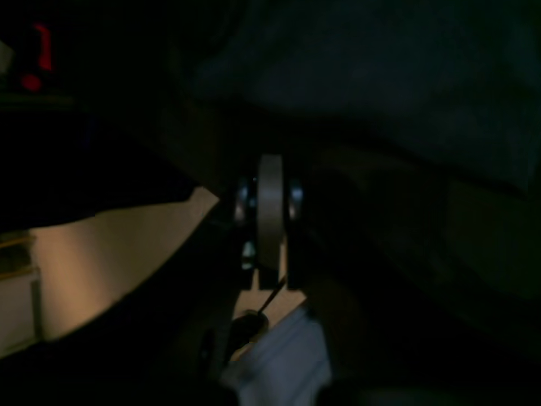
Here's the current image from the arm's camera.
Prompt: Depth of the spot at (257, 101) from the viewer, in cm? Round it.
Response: The spot at (257, 101) sits about 20 centimetres away.

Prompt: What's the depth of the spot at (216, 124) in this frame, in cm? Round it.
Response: Depth: 25 centimetres.

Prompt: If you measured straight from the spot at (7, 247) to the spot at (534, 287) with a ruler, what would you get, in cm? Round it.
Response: It's about 457 centimetres.

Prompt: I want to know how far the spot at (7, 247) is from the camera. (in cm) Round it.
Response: It's roughly 349 centimetres from the lens.

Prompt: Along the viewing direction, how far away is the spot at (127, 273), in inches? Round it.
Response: 82 inches, roughly.

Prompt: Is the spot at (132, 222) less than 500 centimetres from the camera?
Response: yes

